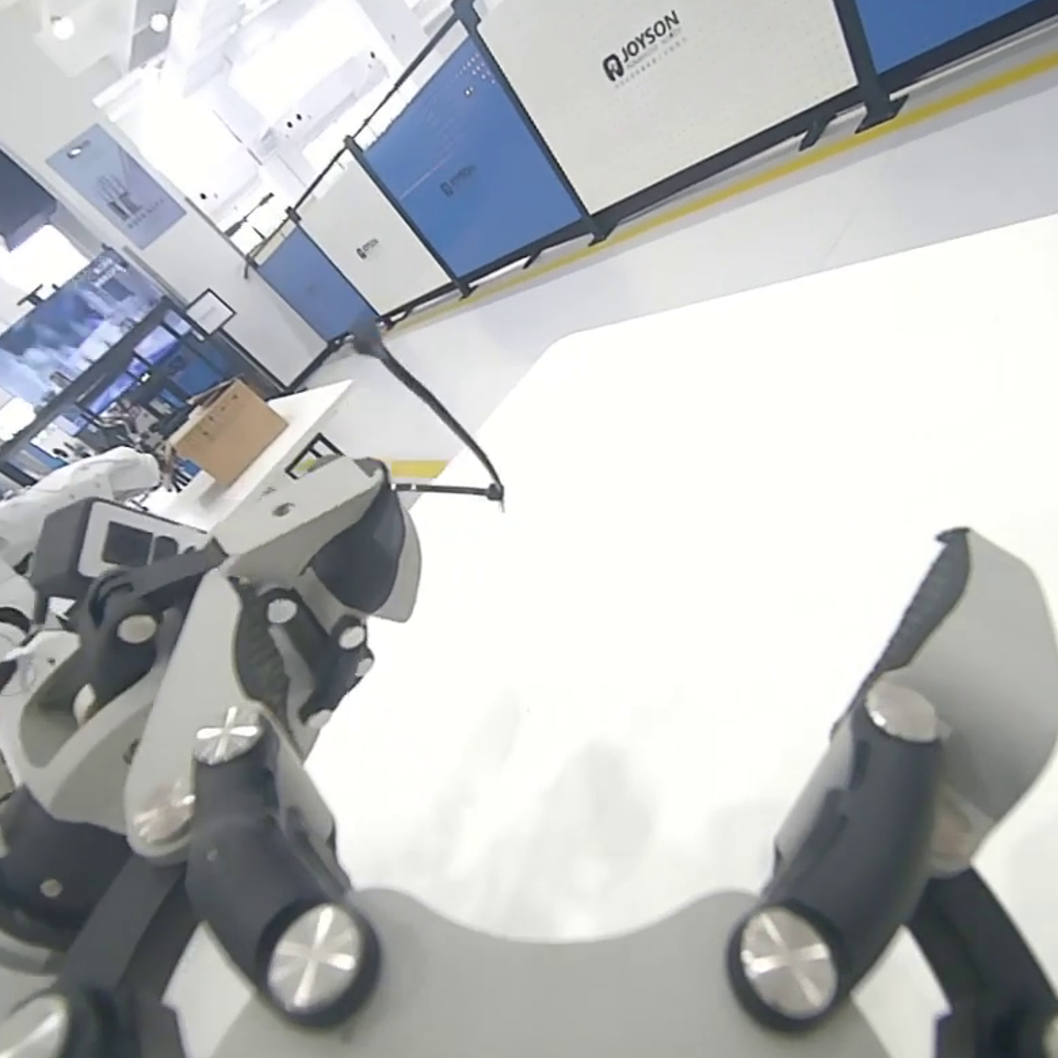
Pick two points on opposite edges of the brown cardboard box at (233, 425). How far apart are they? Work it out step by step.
Physical span ≈ 23.3 cm
Endpoints: (195, 464), (260, 399)
Apparent span = √((260 − 195)² + (464 − 399)²) = 92 px
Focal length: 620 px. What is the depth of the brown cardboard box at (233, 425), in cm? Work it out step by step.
Depth = focal length × physical span / apparent span = 620 × 23.3 / 92 = 157.0 cm
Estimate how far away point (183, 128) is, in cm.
444.6
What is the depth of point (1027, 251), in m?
0.349
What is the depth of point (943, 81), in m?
1.859
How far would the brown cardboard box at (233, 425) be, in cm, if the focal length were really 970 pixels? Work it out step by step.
Depth = focal length × physical span / apparent span = 970 × 23.3 / 92 = 245.7 cm
